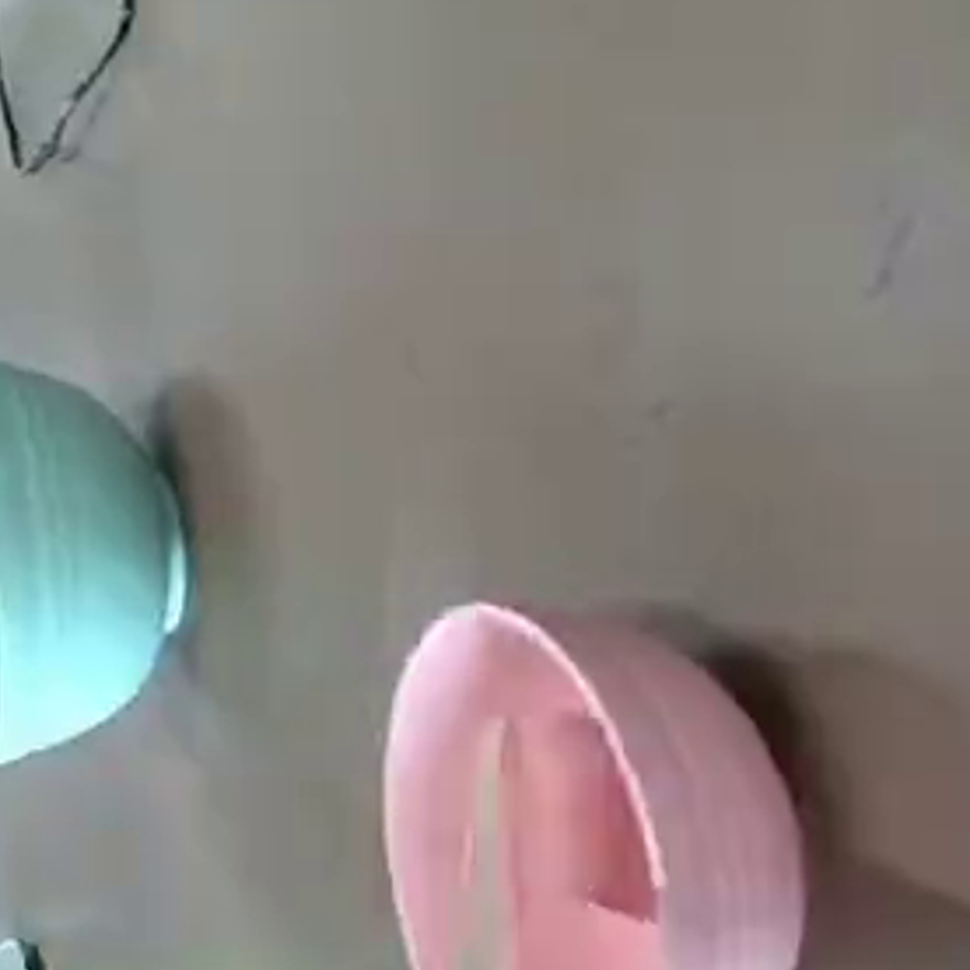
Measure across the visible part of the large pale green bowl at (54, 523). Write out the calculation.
True size ≈ 16.4 cm
Edges: (30, 371), (81, 728)
Size in the image = sqrt((81 - 30)^2 + (728 - 371)^2) = 361 px
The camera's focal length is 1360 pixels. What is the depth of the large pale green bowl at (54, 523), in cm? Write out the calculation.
Depth = focal length * true size / size in the image = 1360 * 16.4 / 361 = 61.8 cm
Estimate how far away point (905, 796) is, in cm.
26.1
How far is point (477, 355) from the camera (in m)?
0.387
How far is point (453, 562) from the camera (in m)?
0.416
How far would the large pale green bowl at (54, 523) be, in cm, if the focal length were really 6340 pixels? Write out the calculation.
Depth = focal length * true size / size in the image = 6340 * 16.4 / 361 = 288.0 cm
